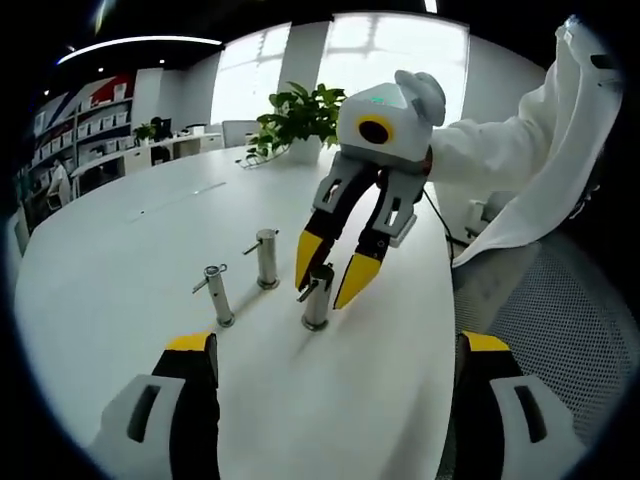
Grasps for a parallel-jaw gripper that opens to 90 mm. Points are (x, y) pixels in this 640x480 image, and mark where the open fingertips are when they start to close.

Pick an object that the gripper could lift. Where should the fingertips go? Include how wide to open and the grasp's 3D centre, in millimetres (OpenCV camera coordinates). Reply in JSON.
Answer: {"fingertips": [[202, 292], [233, 305]], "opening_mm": 35, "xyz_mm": [-99, 47, 157]}

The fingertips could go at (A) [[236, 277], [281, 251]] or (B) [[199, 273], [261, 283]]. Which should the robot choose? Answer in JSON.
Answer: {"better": "A", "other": "slips"}

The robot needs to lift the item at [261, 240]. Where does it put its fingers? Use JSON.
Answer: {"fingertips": [[230, 266], [292, 254]]}

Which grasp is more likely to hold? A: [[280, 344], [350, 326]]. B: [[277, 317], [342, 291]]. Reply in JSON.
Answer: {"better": "B", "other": "misses"}

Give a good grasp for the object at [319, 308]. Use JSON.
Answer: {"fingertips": [[303, 281], [331, 320]]}

